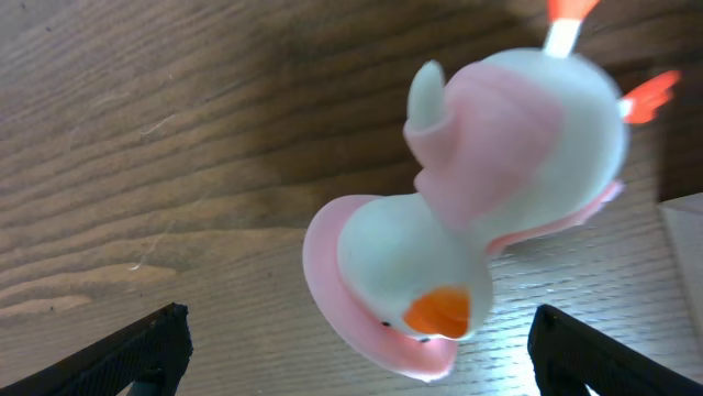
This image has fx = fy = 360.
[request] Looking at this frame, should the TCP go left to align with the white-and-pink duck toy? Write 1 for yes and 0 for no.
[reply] 0
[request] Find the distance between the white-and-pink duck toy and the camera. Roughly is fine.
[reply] 3 inches
